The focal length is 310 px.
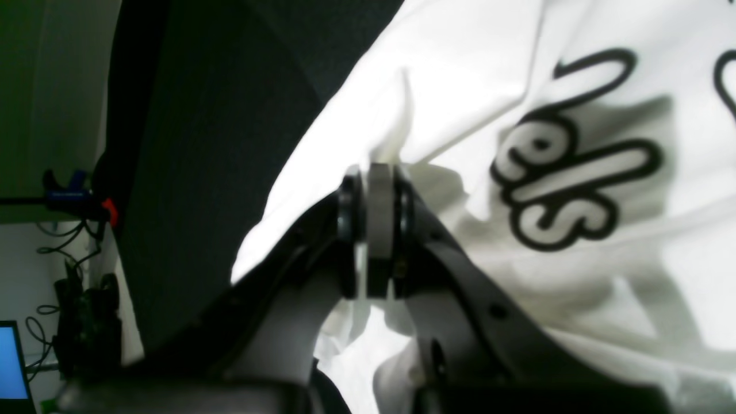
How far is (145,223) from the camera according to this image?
43.4 cm

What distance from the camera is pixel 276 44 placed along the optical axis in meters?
0.198

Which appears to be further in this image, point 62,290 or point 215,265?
point 62,290

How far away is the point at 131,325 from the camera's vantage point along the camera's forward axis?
1.616 ft

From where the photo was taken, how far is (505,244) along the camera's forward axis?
4.39 inches

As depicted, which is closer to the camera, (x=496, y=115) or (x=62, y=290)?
(x=496, y=115)

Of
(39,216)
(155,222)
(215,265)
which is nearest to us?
(215,265)

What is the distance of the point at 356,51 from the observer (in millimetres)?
154

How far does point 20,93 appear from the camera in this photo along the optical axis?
1.567 ft

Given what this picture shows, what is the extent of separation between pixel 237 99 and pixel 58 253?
0.946 meters

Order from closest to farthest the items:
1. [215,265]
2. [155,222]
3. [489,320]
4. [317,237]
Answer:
[489,320], [317,237], [215,265], [155,222]

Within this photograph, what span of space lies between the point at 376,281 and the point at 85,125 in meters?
0.717

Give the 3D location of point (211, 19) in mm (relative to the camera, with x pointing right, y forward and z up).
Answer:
(-136, 260, 160)

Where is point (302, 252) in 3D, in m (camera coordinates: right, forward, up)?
(-0.018, 0.078, -0.011)

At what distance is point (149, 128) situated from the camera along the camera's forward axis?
0.399 m

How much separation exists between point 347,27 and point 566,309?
156 mm

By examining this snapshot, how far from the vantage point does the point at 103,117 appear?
558 mm

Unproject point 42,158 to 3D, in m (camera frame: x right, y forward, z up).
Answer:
(-0.596, 0.551, 0.093)

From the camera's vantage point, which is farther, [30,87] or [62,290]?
[62,290]

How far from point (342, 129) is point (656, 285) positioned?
5.19 inches

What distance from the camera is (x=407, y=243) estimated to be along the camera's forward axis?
8.4cm

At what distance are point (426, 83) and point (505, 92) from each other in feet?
0.102

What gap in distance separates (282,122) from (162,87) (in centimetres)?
25.7
